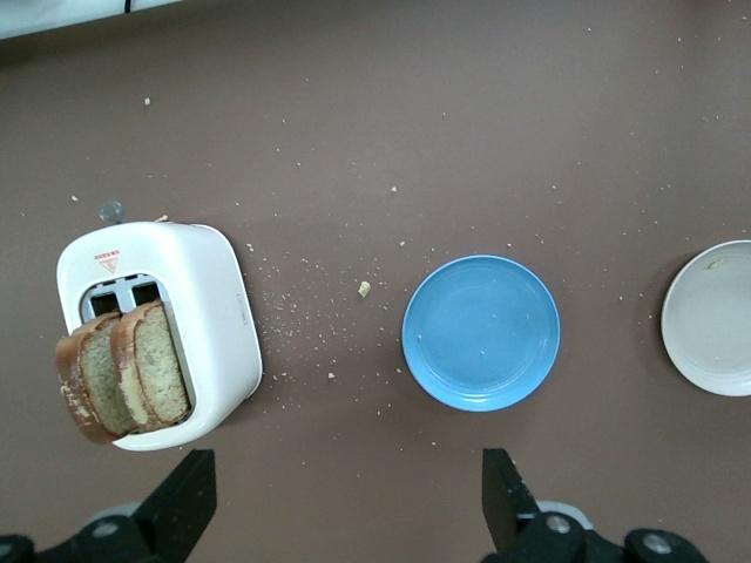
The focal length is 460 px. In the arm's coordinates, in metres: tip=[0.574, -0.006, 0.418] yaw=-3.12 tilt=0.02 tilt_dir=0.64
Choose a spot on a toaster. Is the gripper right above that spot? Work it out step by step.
Toaster: pixel (121, 266)
Spot straight below the gripper: (378, 301)
Gap right in the picture ~ -0.237 m
Gap up in the picture ~ 0.058 m
Picture right, in the arm's axes = (cos(yaw), sin(yaw)) = (cos(-3.12), sin(-3.12)) = (-1.000, -0.022)
Picture up, in the arm's axes = (-sin(yaw), cos(yaw)) = (0.022, -1.000)
Move = gap right * picture right + gap up * picture up = -0.237 * (-1.000, -0.022) + 0.058 * (0.022, -1.000) = (0.238, -0.053) m
Goal = tip + move = (0.574, -0.006) + (0.238, -0.053) = (0.812, -0.059) m
Distance to move = sqrt(0.238**2 + (-0.053)**2) = 0.244 m
Lined up (within 0.02 m)? 0.244 >= 0.02, so no
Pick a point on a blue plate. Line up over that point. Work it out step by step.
Blue plate: pixel (481, 331)
Spot straight below the gripper: (378, 301)
Gap right in the picture ~ 0.132 m
Gap up in the picture ~ -0.040 m
Picture right, in the arm's axes = (cos(yaw), sin(yaw)) = (cos(-3.12), sin(-3.12)) = (-1.000, -0.022)
Picture up, in the arm's axes = (-sin(yaw), cos(yaw)) = (0.022, -1.000)
Move = gap right * picture right + gap up * picture up = 0.132 * (-1.000, -0.022) + (-0.040) * (0.022, -1.000) = (-0.133, 0.037) m
Goal = tip + move = (0.574, -0.006) + (-0.133, 0.037) = (0.441, 0.031) m
Distance to move = sqrt((-0.133)**2 + 0.037**2) = 0.138 m
Lined up before moving (within 0.02 m)? 0.138 >= 0.02, so no
